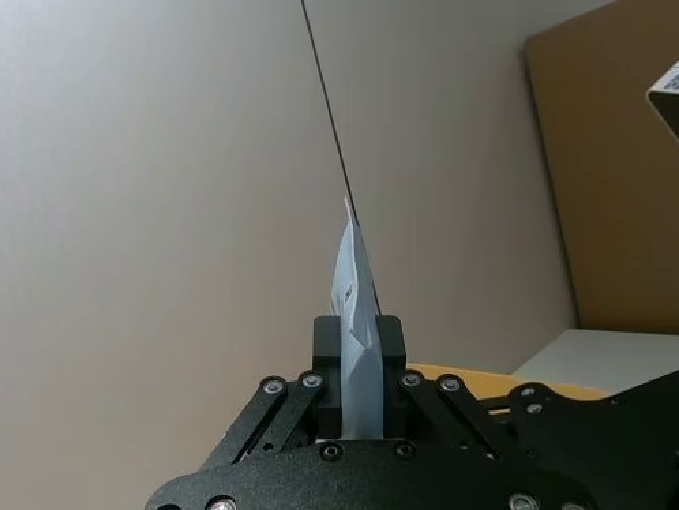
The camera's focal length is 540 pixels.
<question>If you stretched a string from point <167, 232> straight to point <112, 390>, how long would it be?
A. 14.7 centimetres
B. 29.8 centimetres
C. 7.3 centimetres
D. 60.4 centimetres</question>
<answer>A</answer>
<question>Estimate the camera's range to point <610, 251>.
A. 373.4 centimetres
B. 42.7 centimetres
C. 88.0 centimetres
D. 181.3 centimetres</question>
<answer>C</answer>
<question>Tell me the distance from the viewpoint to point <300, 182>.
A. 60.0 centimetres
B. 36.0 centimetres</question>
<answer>A</answer>
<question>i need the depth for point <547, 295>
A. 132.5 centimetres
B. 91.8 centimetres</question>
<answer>B</answer>
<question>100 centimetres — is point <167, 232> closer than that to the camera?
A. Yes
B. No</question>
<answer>A</answer>
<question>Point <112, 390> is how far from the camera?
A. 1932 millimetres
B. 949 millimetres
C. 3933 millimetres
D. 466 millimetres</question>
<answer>D</answer>
